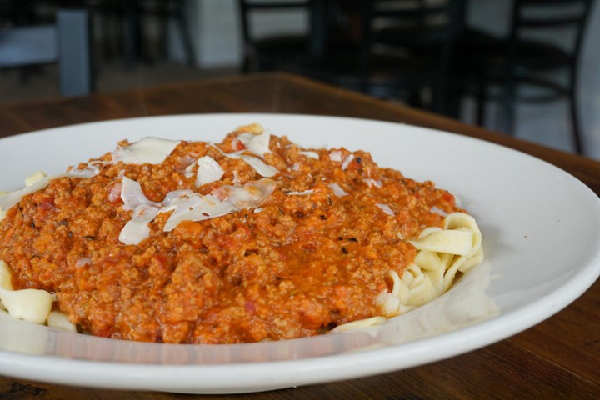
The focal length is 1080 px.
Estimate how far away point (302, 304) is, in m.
1.014
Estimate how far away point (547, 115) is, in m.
3.777
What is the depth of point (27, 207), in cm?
115.4
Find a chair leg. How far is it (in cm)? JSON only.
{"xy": [575, 122], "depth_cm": 333.8}
